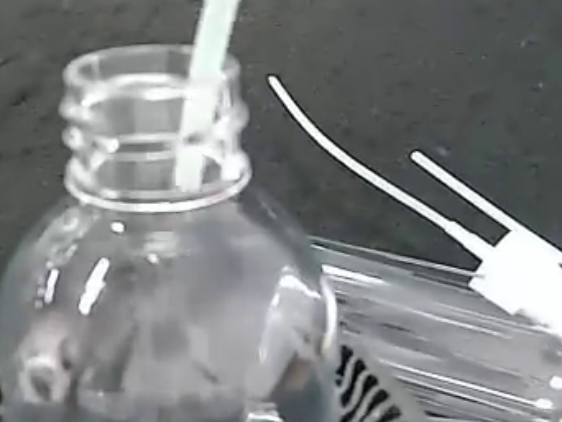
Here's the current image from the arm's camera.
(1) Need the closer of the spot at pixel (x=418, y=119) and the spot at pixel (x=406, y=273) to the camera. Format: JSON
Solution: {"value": "spot at pixel (x=406, y=273)"}
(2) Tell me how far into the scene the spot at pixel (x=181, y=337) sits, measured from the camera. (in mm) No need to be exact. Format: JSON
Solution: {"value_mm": 120}
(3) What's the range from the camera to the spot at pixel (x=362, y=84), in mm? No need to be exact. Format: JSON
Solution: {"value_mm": 323}
